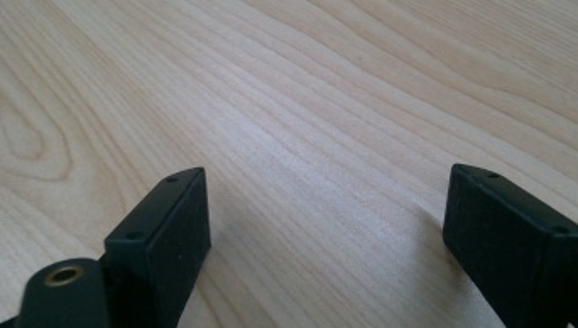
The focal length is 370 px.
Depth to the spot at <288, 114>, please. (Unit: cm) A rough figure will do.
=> The depth is 13 centimeters.
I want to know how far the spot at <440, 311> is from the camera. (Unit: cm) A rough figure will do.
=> The spot at <440, 311> sits about 10 centimeters away.
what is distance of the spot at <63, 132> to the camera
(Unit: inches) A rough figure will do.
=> Looks like 5 inches.
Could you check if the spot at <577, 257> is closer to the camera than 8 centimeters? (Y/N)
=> Y
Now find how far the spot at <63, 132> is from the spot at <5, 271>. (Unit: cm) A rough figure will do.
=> About 5 centimeters, straight-line.
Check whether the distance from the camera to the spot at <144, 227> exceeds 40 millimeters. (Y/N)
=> Y
